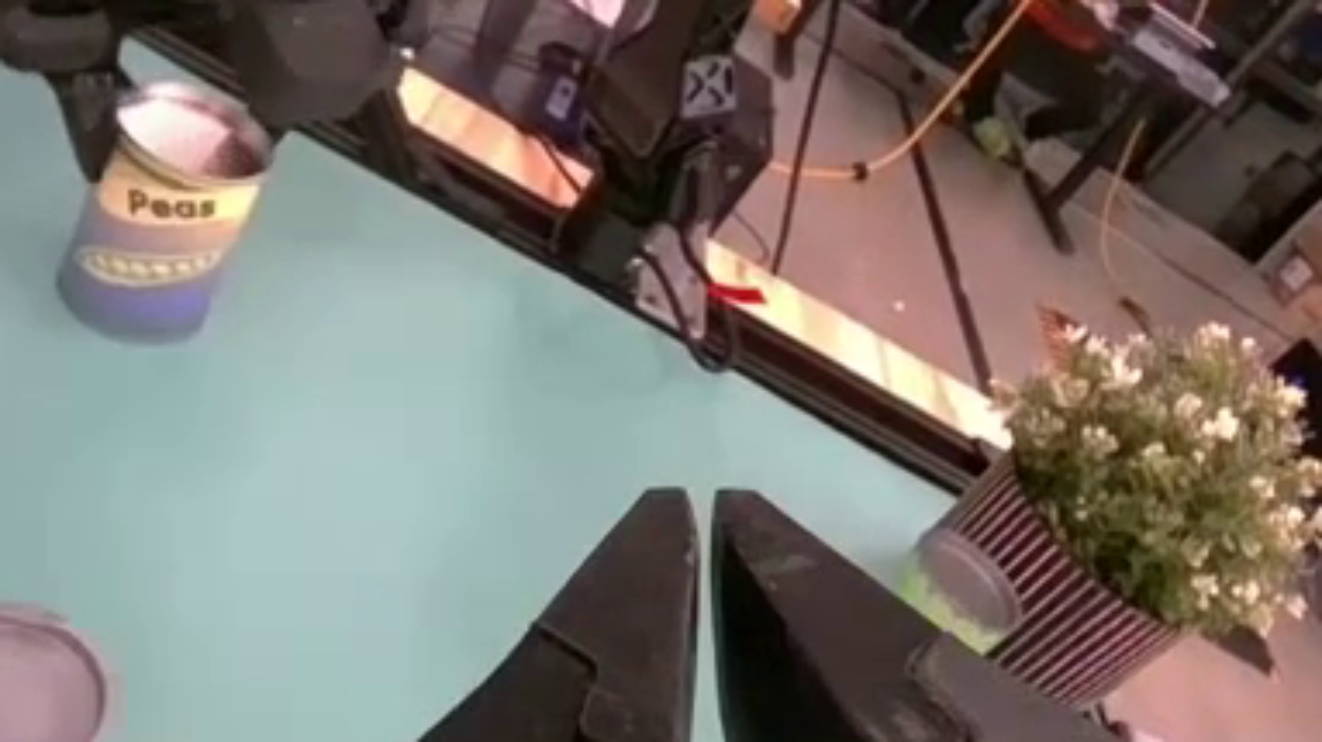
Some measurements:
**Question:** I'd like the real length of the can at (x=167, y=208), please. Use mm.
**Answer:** 111 millimetres

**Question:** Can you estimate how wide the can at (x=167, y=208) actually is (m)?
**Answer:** 0.061 metres

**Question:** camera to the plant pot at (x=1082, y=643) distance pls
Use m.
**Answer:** 0.586 metres

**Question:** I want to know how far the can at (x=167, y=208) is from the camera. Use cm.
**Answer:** 46.3 centimetres

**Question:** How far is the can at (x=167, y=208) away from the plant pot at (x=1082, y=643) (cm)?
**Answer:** 48.8 centimetres

